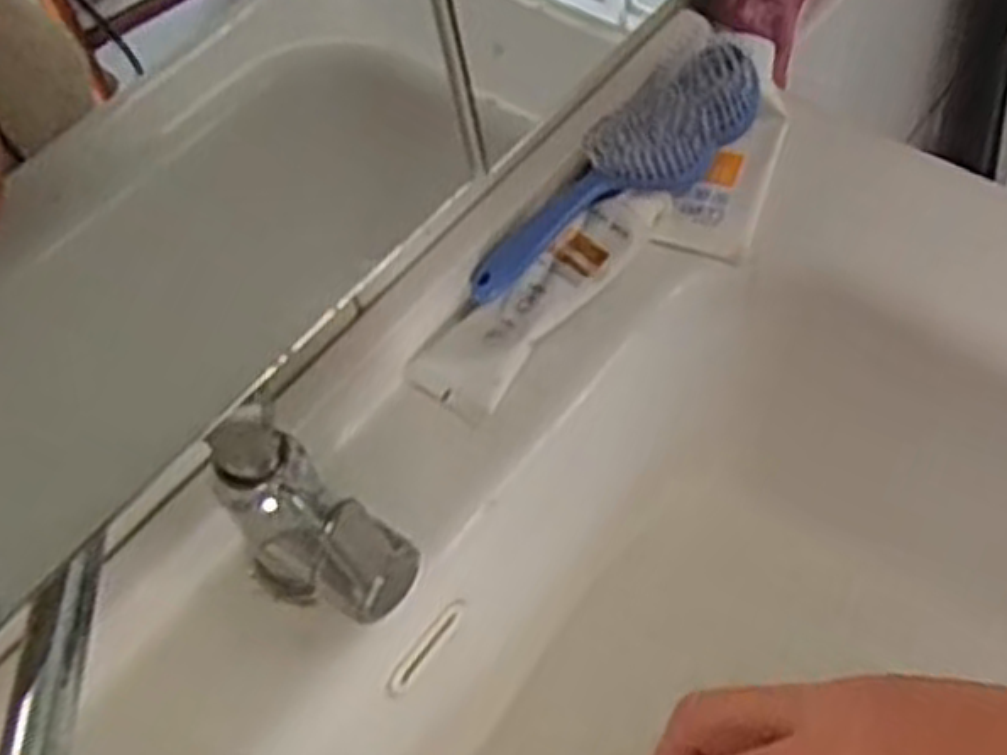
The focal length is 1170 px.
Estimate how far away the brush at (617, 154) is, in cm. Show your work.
Edges: (472, 308), (753, 47)
True size parallel to the image plane ≈ 21.7 cm
Apparent size = √((753 - 472)² + (308 - 47)²) = 384 px
Depth = focal length × true size / apparent size = 1170 × 21.7 / 384 = 66.1 cm
